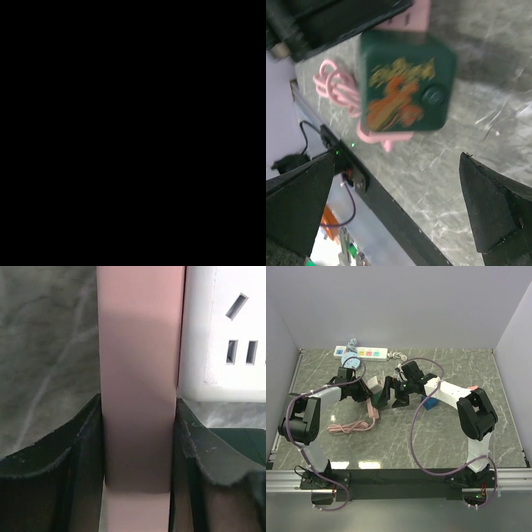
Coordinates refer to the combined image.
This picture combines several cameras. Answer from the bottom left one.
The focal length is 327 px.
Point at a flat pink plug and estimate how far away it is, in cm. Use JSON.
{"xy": [139, 330], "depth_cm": 9.6}
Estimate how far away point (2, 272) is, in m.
0.125
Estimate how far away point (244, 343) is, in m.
0.092
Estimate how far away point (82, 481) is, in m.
0.094
